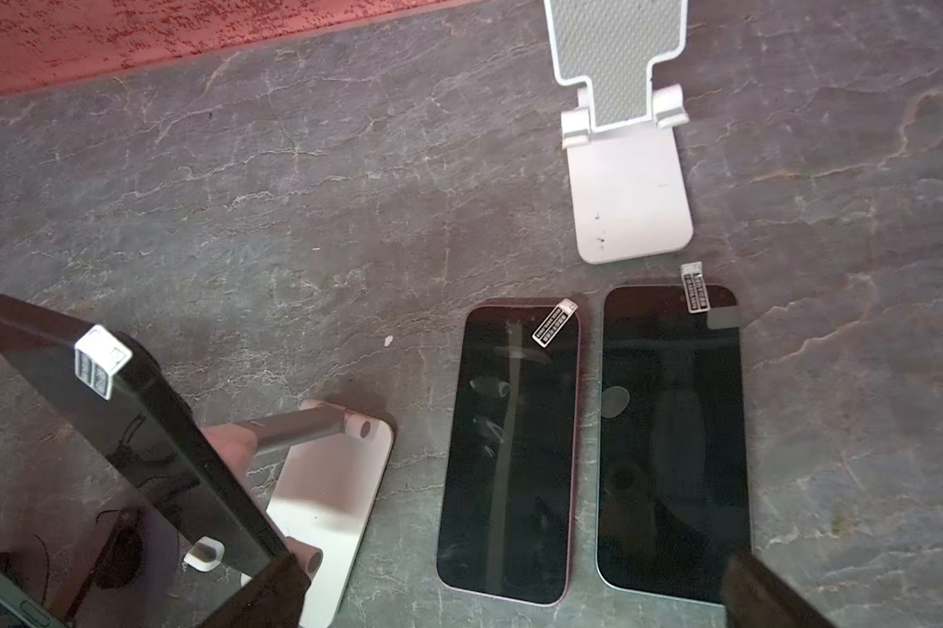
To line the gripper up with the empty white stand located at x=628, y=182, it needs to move 7.4 centimeters right.
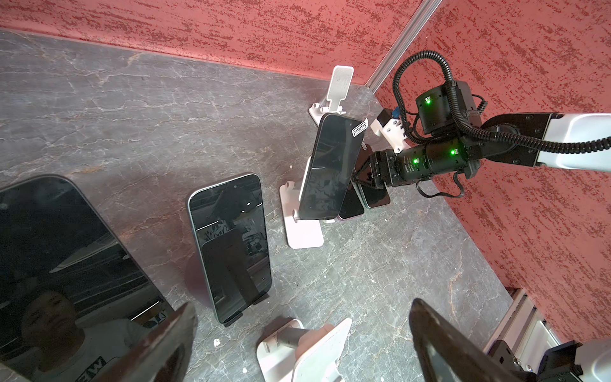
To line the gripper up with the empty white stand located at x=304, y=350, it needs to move 0.1 centimeters right.
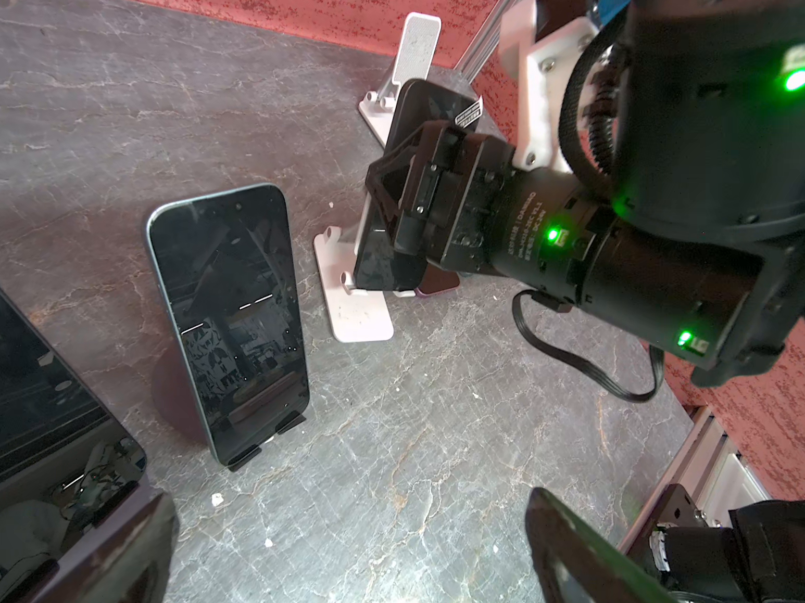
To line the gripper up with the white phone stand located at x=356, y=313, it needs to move 0.4 centimeters right.
